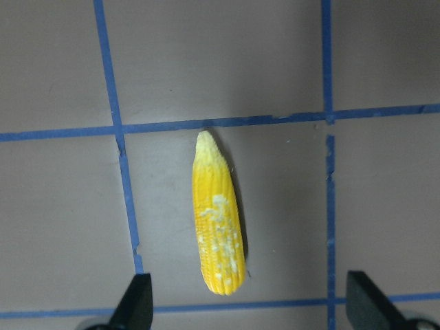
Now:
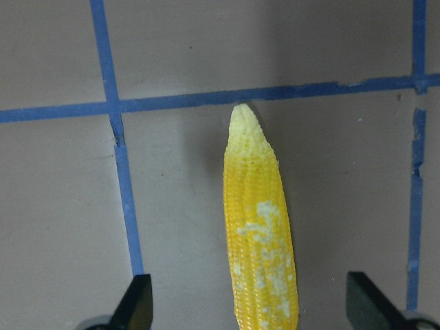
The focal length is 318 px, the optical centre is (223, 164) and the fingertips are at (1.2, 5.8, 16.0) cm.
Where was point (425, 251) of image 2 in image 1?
[338, 232]
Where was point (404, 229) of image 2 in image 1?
[323, 217]
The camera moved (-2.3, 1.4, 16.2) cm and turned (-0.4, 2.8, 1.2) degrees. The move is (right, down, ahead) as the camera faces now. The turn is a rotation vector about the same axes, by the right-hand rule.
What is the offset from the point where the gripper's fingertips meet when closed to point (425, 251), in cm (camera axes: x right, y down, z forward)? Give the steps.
Same point in image 1: (338, 232)
Lens distortion: small
With the camera's turn undone = (338, 232) rotated by (0.4, -2.8, -1.2) degrees = (322, 226)
Shift in x = 322 - 425 = -103 px
Pixels from centre = 322 - 223 = 99 px
Depth = (focal length * move right - pixels from centre * move ahead) / shift = (318 * (-2.3) - 99 * 16.2) / (-103) = (-731.4 - 1603.8) / (-103) = -2335.2 / (-103) = 22.7 cm
Right of the camera = (x - centre x) * depth / focal length = (425 - 223) * 22.7 / 318 = 14.4 cm
Down from the camera = (y - centre y) * depth / focal length = (251 - 164) * 22.7 / 318 = 6.2 cm
From the fingertips = (right, down, depth) - fingertips = (14.4, 6.2, 22.7) - (1.2, 5.8, 16.0) = (13.2, 0.4, 6.7) cm
Between the fingers? no
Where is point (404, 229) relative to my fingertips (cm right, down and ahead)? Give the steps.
Same point in image 1: (323, 217)
Lens distortion: small
With the camera's turn undone = (323, 217) rotated by (0.4, -2.8, -1.2) degrees = (307, 212)
Shift in x = 307 - 404 = -97 px
Pixels from centre = 307 - 223 = 84 px
Depth = (focal length * move right - pixels from centre * move ahead) / shift = (318 * (-2.3) - 84 * 16.2) / (-97) = (-731.4 - 1360.8) / (-97) = -2092.2 / (-97) = 21.6 cm
Right of the camera = (x - centre x) * depth / focal length = (404 - 223) * 21.6 / 318 = 12.3 cm
Down from the camera = (y - centre y) * depth / focal length = (229 - 164) * 21.6 / 318 = 4.4 cm
From the fingertips = (right, down, depth) - fingertips = (12.3, 4.4, 21.6) - (1.2, 5.8, 16.0) = (11.1, -1.4, 5.6) cm
Between the fingers? no
